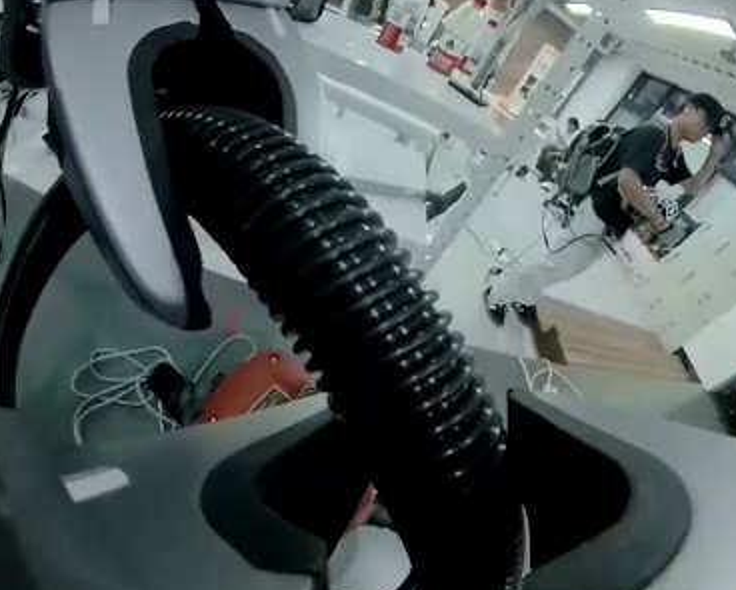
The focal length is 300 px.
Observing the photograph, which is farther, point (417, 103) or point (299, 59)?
point (417, 103)

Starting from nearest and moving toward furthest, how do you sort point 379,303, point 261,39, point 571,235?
point 379,303
point 261,39
point 571,235

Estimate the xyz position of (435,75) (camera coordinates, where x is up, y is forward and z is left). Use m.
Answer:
(0.499, 0.564, -0.133)

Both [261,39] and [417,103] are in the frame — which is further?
[417,103]

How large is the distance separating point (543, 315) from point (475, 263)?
23.46 inches

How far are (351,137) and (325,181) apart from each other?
1148 mm

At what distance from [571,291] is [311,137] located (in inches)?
107.90

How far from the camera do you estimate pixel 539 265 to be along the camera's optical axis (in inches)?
56.99

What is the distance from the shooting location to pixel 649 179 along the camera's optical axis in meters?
0.900

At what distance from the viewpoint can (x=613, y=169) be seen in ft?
3.255

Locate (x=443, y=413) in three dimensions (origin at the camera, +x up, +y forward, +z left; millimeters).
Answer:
(-27, 67, -16)

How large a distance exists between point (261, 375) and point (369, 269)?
41.6 cm

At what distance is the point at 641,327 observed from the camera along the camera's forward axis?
2243mm

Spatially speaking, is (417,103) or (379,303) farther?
(417,103)

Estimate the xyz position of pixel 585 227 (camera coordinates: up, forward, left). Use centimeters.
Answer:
(30.2, 118.5, -103.5)

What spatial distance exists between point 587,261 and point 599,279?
1.787 m

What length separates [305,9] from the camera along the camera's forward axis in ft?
1.629

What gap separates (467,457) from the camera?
67 mm

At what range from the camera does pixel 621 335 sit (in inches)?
75.18

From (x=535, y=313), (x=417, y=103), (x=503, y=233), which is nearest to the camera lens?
(x=417, y=103)

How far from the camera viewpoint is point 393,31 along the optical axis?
488mm

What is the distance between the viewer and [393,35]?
493mm

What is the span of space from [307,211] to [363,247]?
0.019m
